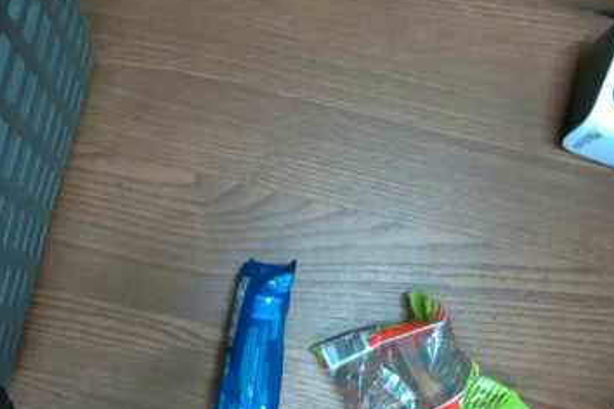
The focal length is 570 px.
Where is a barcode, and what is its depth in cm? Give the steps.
Position in the image: (342, 347)
Edges: (324, 358), (364, 338)
Size in pixels = sqrt((364 - 324)**2 + (358 - 338)**2) = 45 px
Actual size ~ 3.7 cm
Depth = focal length * actual size / size in pixels = 570 * 3.7 / 45 = 46.9 cm
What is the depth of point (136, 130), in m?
0.492
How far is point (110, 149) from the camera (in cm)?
48.6
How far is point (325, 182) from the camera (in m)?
0.502
